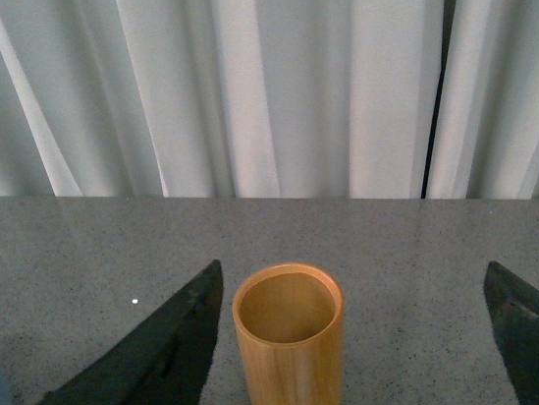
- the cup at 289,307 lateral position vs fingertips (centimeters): left: 3.0
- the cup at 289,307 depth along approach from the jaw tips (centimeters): 15.4
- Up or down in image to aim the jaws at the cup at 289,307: down
